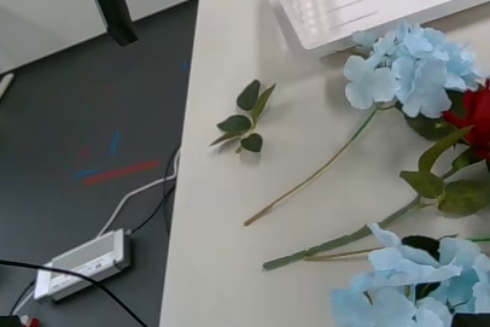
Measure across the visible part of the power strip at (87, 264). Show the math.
True span ~ 35.1 cm
Opposite edges: (34, 291), (129, 244)
Span in pixels = sqrt((129 - 34)**2 + (291 - 244)**2) = 106 px
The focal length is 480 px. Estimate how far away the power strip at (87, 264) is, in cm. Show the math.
Depth = focal length * true span / span in pixels = 480 * 35.1 / 106 = 158.9 cm
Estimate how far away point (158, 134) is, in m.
2.00
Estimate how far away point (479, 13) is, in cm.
62.1
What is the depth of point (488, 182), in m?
0.44
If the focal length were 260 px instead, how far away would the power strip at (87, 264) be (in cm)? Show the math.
Depth = focal length * true span / span in pixels = 260 * 35.1 / 106 = 86.1 cm
